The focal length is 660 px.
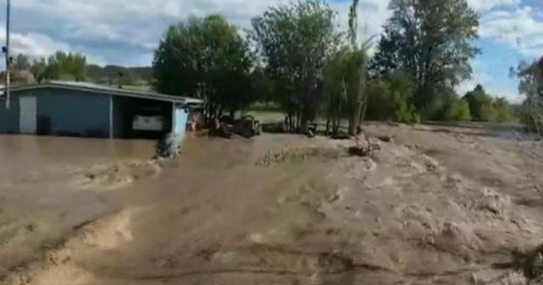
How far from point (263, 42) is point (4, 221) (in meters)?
36.5

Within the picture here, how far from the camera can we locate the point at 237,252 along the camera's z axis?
1032 centimetres

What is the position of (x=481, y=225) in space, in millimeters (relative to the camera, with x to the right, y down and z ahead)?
(4149, 1640, 13018)

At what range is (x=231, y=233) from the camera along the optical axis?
1169 cm

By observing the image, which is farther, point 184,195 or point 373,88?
point 373,88

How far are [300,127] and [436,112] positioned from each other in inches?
819

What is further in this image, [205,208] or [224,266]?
[205,208]

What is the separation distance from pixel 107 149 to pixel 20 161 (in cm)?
579

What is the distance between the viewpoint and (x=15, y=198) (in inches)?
571

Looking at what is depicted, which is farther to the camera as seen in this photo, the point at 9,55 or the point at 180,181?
the point at 9,55

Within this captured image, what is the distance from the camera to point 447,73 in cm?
6101

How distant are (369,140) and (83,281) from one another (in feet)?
89.9

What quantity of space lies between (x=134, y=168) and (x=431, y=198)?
927 cm

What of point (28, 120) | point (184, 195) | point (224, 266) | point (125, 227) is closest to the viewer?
point (224, 266)

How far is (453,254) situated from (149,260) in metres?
4.76

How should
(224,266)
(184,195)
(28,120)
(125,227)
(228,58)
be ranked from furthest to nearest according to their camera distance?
(228,58), (28,120), (184,195), (125,227), (224,266)

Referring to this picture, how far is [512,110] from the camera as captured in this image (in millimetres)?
14085

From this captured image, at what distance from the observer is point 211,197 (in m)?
15.8

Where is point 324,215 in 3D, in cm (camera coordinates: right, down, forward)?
(110, 150, 1349)

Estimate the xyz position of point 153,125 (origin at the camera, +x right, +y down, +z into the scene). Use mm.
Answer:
(-6281, -916, 34901)

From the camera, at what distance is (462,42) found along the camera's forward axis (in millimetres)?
61820

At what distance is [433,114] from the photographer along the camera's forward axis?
203 feet

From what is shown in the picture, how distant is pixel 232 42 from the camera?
150 ft
